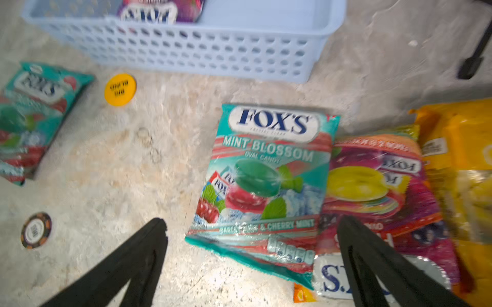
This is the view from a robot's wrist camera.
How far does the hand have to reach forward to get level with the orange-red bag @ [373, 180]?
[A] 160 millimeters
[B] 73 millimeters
B
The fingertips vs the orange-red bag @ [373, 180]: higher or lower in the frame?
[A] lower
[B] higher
A
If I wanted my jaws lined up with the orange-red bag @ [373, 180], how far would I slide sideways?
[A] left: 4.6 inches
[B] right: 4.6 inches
B
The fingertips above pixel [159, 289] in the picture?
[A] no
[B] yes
B
